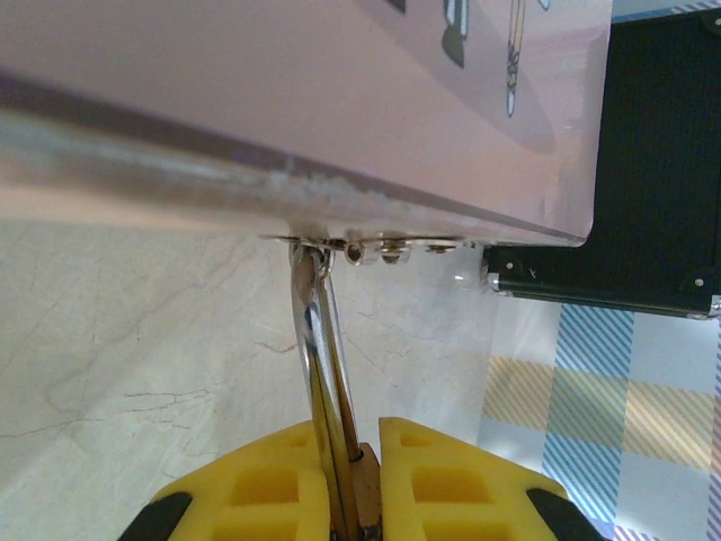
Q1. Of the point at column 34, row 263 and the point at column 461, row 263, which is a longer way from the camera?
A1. The point at column 461, row 263

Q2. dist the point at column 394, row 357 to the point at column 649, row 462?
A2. 44.6 cm

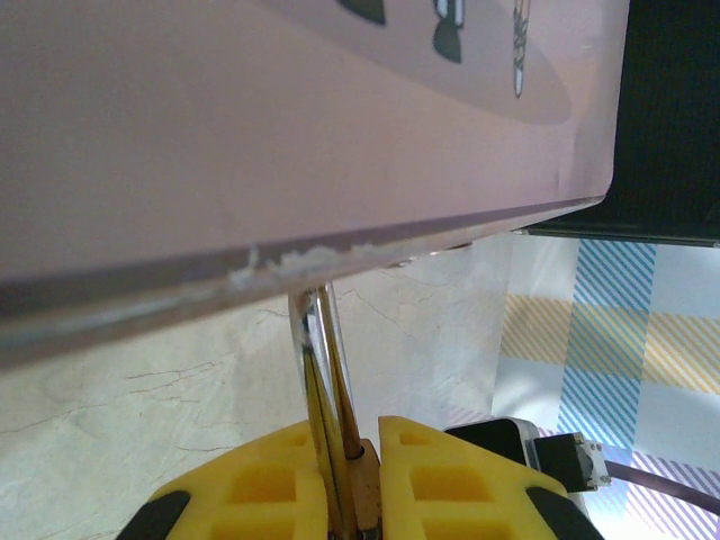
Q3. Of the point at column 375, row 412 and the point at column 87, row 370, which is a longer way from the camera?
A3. The point at column 375, row 412

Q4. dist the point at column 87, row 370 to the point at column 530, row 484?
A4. 10.3 cm

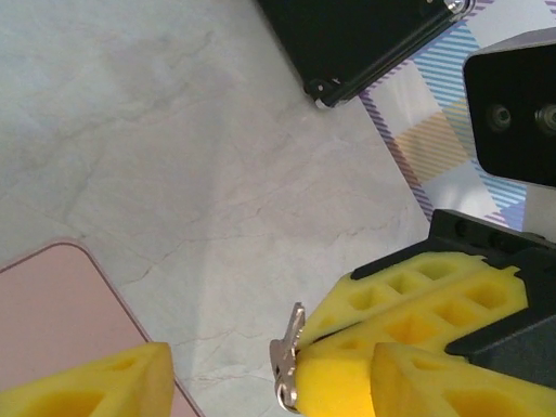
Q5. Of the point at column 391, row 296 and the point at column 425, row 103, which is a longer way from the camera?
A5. The point at column 425, row 103

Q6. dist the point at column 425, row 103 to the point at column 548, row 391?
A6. 65.3 cm

